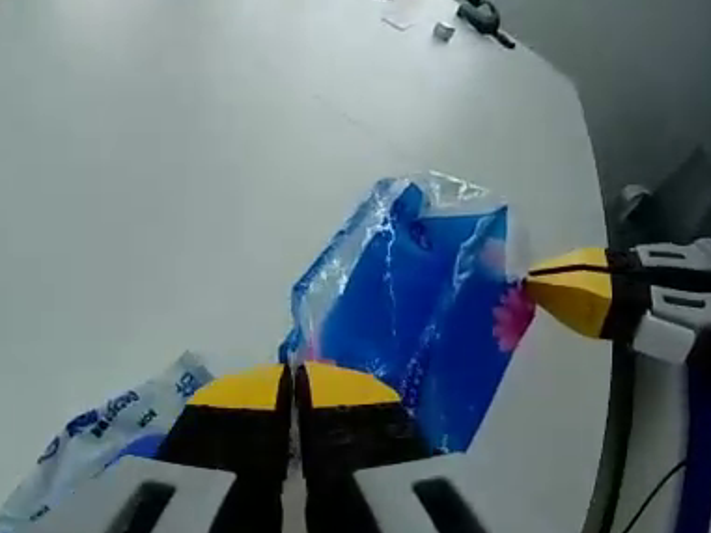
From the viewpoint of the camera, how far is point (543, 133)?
0.75 m

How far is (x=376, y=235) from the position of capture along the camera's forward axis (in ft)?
0.54

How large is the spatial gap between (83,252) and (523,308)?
0.987 feet

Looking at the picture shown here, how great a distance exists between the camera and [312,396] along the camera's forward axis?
10.1 centimetres

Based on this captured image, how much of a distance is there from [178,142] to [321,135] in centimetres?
16.9

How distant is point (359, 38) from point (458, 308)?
0.66 meters

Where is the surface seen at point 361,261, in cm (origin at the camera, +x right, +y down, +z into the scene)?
(0.2, -0.2, 15.8)

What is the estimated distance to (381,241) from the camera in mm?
162

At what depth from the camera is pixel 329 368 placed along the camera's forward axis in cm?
11.5

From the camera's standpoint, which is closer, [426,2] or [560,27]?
[426,2]

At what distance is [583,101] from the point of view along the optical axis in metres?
1.63

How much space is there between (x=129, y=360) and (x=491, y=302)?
226 millimetres

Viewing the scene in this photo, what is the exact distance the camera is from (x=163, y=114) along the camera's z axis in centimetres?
35.8

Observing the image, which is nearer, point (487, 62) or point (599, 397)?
point (599, 397)

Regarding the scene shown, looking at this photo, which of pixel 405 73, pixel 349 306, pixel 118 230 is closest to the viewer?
pixel 349 306

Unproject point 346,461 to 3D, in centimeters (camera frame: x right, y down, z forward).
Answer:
(-0.1, 4.1, 7.5)

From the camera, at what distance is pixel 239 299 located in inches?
11.61

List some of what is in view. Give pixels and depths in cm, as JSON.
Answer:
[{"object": "table", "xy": [153, 122], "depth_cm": 34.7}]
